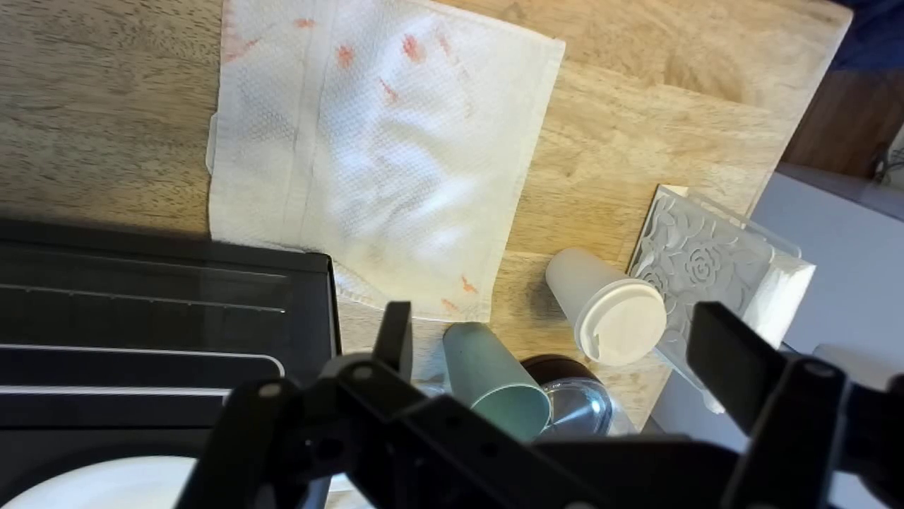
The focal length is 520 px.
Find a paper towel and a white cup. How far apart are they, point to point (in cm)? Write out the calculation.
Paper towel: at (384, 92), depth: about 41.9 cm
White cup: at (610, 302), depth: about 45.9 cm
Gap in the image plane: about 26.1 cm
Depth gap = 45.9 - 41.9 = 4.0 cm
Straight-line distance = sqrt(gap in the image plane^2 + depth gap^2) = sqrt(26.1^2 + 4.0^2) = 26.4 cm
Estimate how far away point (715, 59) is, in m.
0.490
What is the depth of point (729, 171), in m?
0.557
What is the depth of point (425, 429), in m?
0.090
